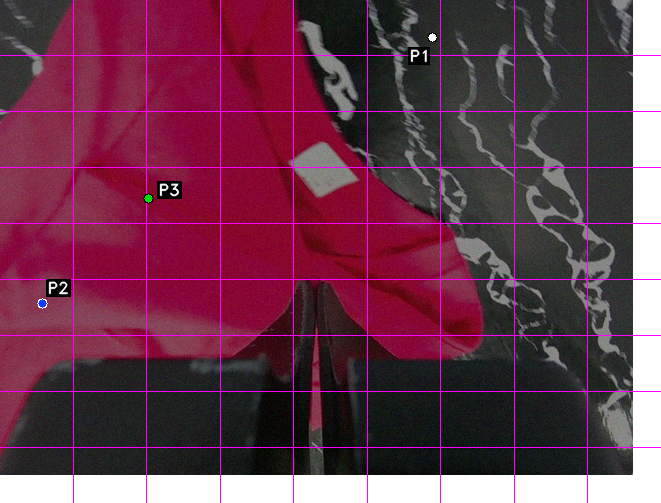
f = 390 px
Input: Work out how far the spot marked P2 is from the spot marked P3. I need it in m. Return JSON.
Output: {"estimate_m": 0.092}
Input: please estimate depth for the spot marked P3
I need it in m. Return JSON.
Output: {"estimate_m": 0.209}
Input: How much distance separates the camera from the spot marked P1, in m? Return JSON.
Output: {"estimate_m": 0.195}
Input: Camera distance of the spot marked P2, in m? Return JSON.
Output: {"estimate_m": 0.223}
